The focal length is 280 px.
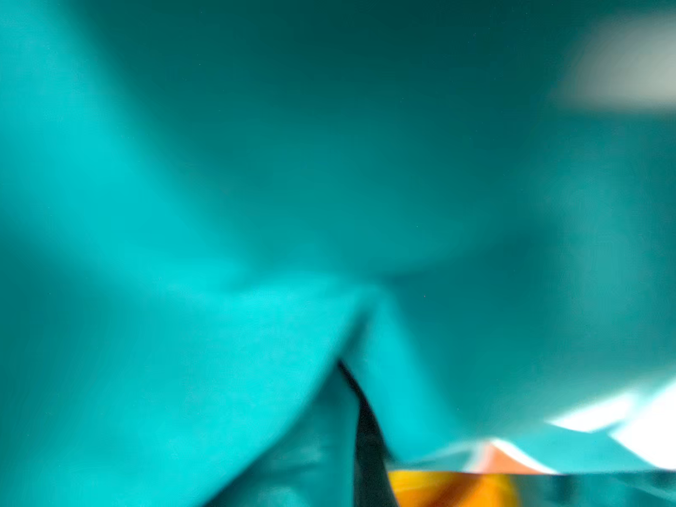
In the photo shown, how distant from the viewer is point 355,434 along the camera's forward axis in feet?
0.274

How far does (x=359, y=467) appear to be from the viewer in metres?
0.071

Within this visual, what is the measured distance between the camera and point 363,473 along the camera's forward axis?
0.216 ft

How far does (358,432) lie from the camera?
79mm

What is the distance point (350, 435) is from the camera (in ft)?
0.275
